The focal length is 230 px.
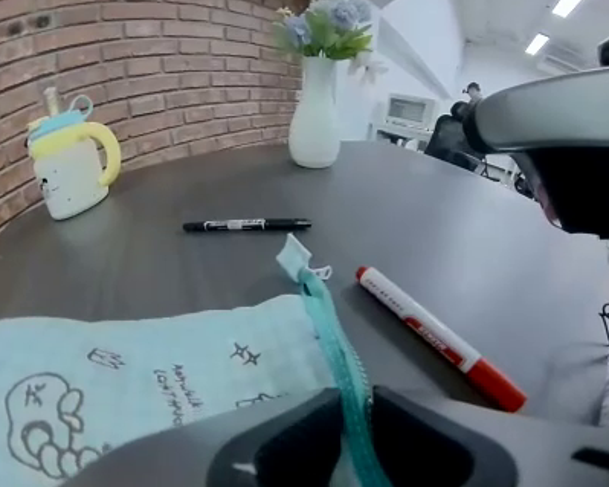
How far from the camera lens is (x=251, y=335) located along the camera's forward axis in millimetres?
145

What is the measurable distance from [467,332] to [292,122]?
1.486 feet

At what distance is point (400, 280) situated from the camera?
190 mm

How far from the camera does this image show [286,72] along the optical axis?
1045mm

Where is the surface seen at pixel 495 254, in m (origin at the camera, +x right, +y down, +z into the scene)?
(0.237, 0.007, 0.227)

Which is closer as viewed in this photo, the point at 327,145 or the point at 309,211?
the point at 309,211

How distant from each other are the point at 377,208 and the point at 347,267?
14.4cm

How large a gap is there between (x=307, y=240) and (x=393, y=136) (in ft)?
5.363

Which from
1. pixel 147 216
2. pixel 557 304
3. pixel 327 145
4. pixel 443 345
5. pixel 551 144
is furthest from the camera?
pixel 327 145

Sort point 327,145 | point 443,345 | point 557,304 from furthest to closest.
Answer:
point 327,145 → point 557,304 → point 443,345

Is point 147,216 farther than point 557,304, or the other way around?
point 147,216

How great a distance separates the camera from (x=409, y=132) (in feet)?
5.930

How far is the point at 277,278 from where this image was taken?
0.632 ft

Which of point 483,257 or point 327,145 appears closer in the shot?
point 483,257

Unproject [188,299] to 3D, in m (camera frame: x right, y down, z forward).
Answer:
(-0.092, 0.042, 0.174)

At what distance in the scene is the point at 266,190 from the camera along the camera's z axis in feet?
1.184

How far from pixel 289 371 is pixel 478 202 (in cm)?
46.2

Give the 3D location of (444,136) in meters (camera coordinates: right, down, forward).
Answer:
(1.065, -0.893, 1.556)

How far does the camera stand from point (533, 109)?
0.187 feet

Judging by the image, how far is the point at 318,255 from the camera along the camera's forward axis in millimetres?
218

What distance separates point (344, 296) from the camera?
17.4 cm

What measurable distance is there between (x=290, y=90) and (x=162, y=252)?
3.920ft

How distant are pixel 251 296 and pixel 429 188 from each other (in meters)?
0.397
